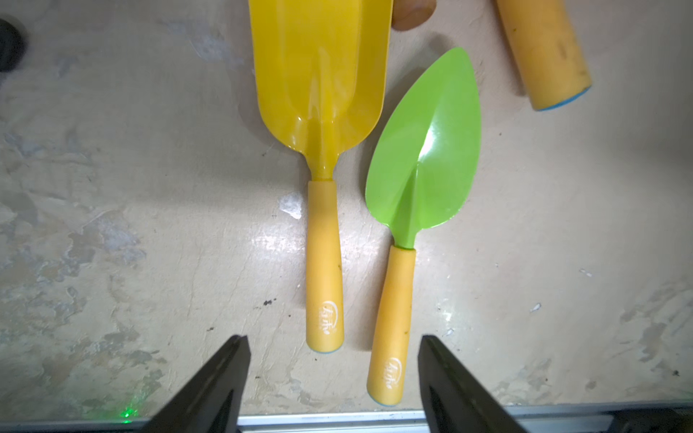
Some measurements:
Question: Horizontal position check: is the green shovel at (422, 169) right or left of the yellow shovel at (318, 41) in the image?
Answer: right

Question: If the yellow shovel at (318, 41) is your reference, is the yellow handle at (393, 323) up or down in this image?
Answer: down

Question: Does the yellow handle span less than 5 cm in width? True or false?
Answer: True.

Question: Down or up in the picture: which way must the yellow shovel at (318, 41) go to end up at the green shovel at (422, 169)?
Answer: down

